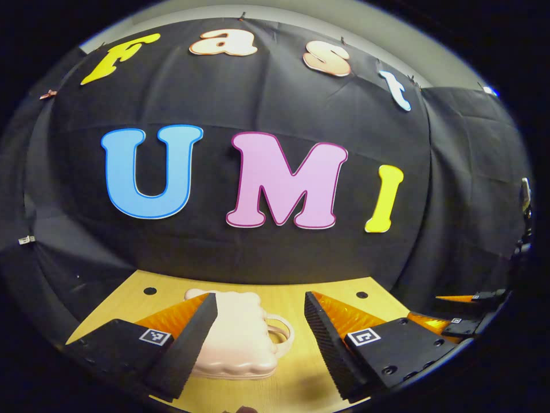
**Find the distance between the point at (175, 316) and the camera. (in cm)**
9.2 centimetres, roughly.

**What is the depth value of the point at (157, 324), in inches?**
Around 3.0 inches.

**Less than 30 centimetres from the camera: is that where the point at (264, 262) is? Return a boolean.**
false

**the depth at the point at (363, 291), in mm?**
It's about 685 millimetres away.

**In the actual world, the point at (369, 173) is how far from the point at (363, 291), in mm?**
Somewhere around 583 millimetres.

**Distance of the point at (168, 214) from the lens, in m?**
Roughly 0.484 metres from the viewpoint.

